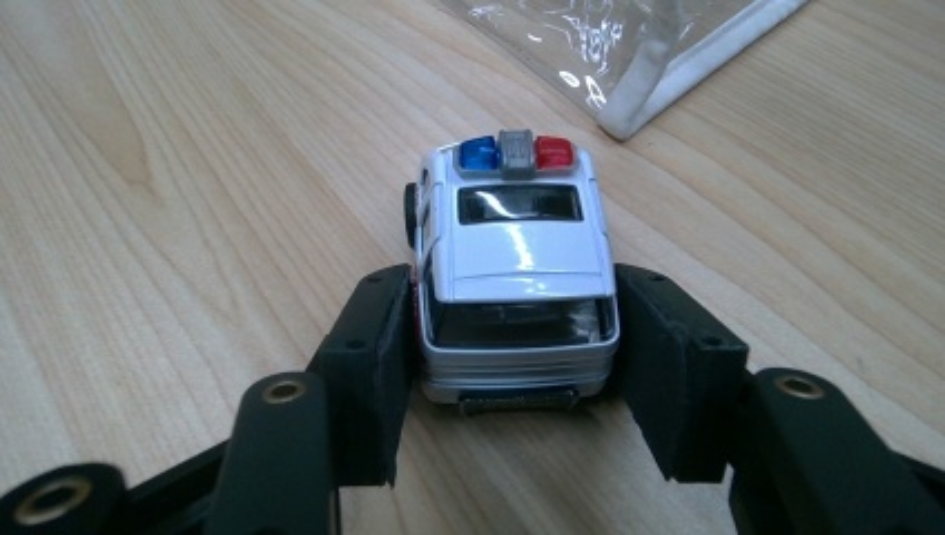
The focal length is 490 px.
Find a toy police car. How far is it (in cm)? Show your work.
Location: (502, 215)
Edges: (416, 280), (611, 260)
Span in the image = sqrt((611 - 416)^2 + (280 - 260)^2) = 196 px
Real span ≈ 3.3 cm
Depth = focal length * real span / span in the image = 490 * 3.3 / 196 = 8.2 cm
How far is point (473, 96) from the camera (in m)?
0.152
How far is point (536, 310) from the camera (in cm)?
8.0
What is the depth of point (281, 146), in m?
0.141
